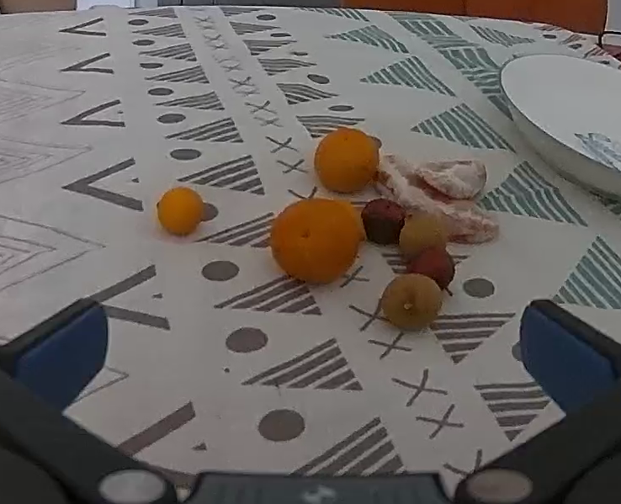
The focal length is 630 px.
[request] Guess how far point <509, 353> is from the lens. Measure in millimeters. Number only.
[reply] 285
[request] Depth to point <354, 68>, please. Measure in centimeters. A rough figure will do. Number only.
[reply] 50
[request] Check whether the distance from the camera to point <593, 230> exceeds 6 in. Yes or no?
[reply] Yes.
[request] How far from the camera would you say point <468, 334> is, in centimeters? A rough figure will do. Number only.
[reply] 29
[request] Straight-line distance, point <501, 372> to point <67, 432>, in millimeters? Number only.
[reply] 237
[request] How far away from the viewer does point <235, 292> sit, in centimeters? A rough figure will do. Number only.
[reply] 30
